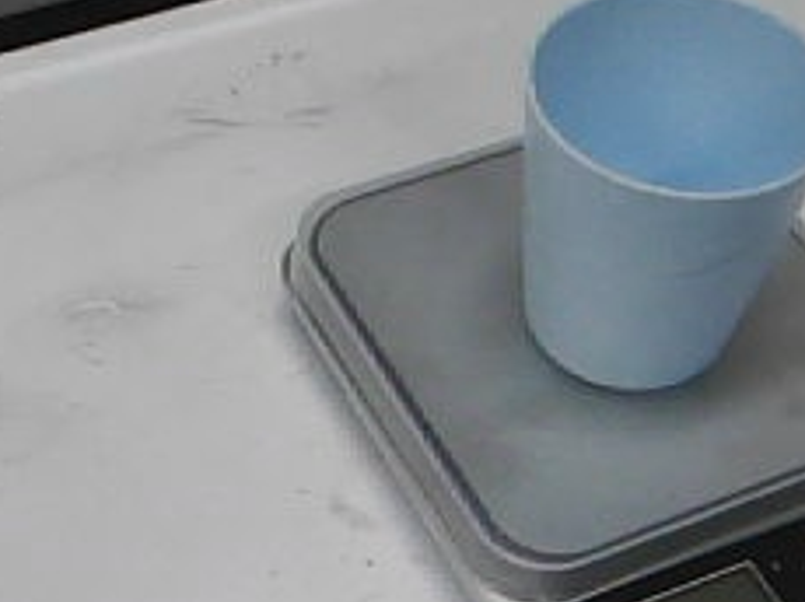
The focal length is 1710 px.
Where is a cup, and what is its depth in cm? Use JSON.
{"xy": [684, 110], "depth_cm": 44.9}
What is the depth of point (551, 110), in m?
0.434
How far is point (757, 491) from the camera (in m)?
0.446
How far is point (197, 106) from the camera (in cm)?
57.9
